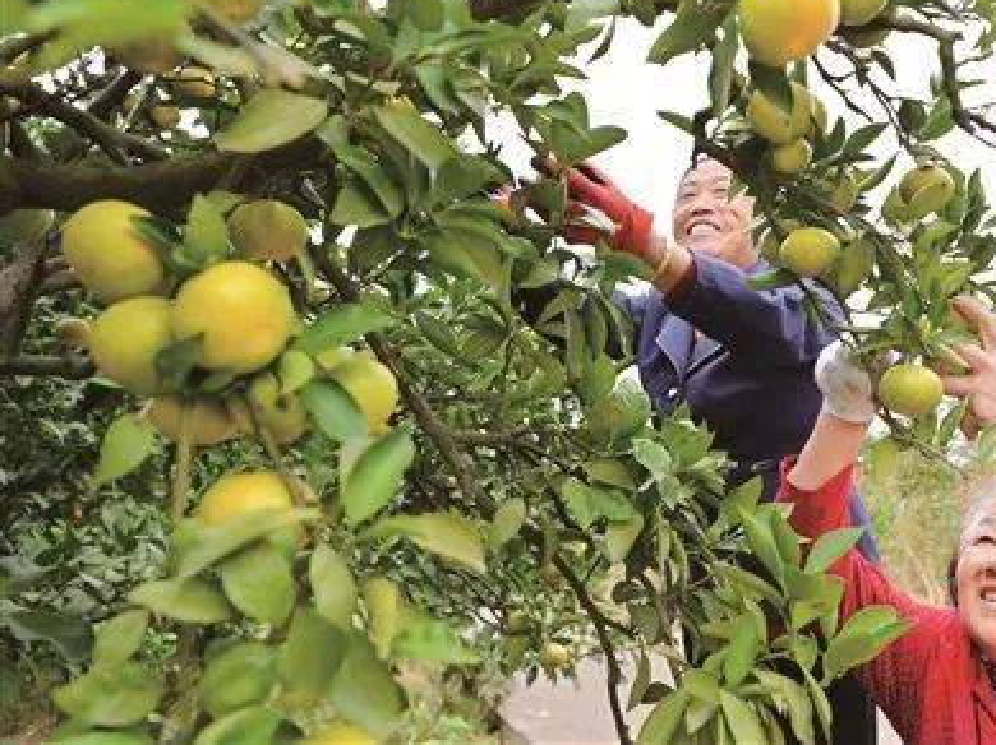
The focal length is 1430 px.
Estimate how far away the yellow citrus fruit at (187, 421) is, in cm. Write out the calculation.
Endpoints: (147, 419), (238, 423)
Actual span ≈ 4.8 cm
Apparent span = sqrt((238 - 147)^2 + (423 - 419)^2) = 91 px
Depth = focal length * actual span / apparent span = 1430 * 4.8 / 91 = 75.4 cm
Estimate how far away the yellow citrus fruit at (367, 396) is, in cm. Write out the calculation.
Endpoints: (340, 361), (387, 427)
Actual span ≈ 4.4 cm
Apparent span = sqrt((387 - 340)^2 + (427 - 361)^2) = 81 px
Depth = focal length * actual span / apparent span = 1430 * 4.4 / 81 = 77.7 cm
